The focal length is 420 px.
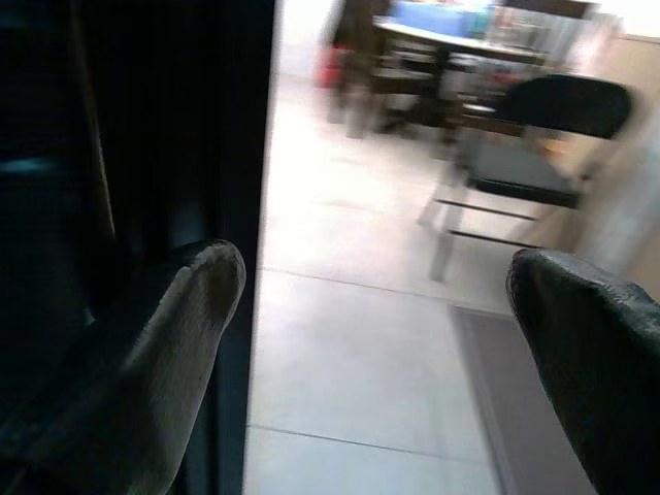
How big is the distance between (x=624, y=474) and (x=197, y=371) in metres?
0.073

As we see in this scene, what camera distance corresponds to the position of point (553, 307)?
8.2cm

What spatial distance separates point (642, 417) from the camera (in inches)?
2.43

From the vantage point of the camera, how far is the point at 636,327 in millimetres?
64

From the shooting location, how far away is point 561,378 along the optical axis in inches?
3.11

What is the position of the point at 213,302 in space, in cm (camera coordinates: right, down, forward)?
(-2.4, 1.2, 8.6)

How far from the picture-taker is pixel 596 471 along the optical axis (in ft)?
0.232

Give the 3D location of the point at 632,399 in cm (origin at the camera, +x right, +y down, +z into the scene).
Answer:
(4.5, 2.4, 6.3)

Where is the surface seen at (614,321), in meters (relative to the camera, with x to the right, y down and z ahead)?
(0.046, 0.013, 0.067)

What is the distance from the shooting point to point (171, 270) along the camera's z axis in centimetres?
7.4

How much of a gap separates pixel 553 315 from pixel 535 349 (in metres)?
0.012

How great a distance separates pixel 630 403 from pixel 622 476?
0.041ft

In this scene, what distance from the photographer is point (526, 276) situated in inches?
3.66

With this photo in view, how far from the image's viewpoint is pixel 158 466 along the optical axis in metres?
0.066

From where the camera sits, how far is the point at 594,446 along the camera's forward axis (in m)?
0.070
